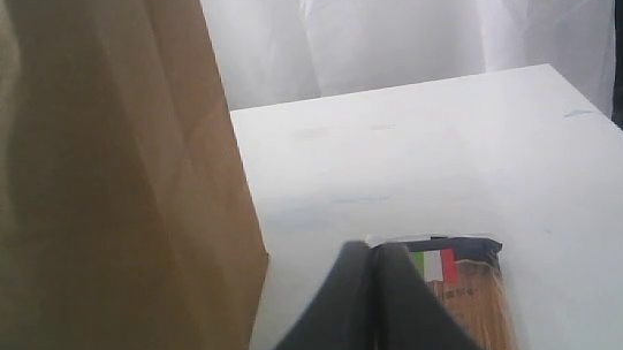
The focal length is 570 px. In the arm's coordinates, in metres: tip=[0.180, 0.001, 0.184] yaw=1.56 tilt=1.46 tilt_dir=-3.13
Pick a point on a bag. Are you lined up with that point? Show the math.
Bag: pixel (134, 258)
Spot straight below the gripper: below the picture
Error right in the picture ~ -0.119 m
Error up in the picture ~ 0.120 m
Picture right, in the arm's axes = (cos(yaw), sin(yaw)) = (cos(1.56), sin(1.56)) = (0.011, 1.000)
Picture up, in the arm's axes = (-sin(yaw), cos(yaw)) = (-1.000, 0.011)
Move = error right * picture right + error up * picture up = -0.119 * (0.011, 1.000) + 0.120 * (-1.000, 0.011) = (-0.121, -0.118) m
New position = tip + move = (0.180, 0.001) + (-0.121, -0.118) = (0.059, -0.117) m
Length of the move = sqrt((-0.121)**2 + (-0.118)**2) = 0.169 m
Lined up (within 0.02 m)? 0.169 >= 0.02, so no
